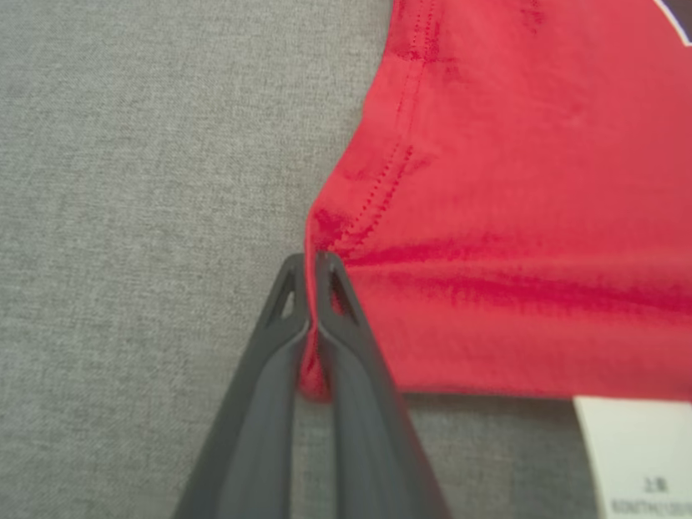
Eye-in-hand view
**Question:** The spot at pixel (184, 307) and the spot at pixel (368, 430): which one is nearer to the camera?
**Answer:** spot at pixel (368, 430)

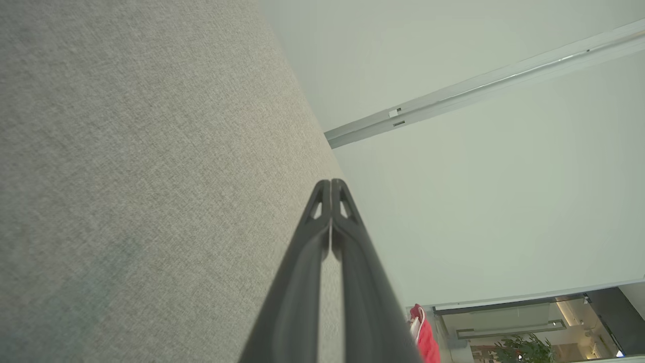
**Question:** The spot at pixel (126, 58) and the spot at pixel (88, 76): which one is nearer to the camera?
**Answer:** spot at pixel (88, 76)

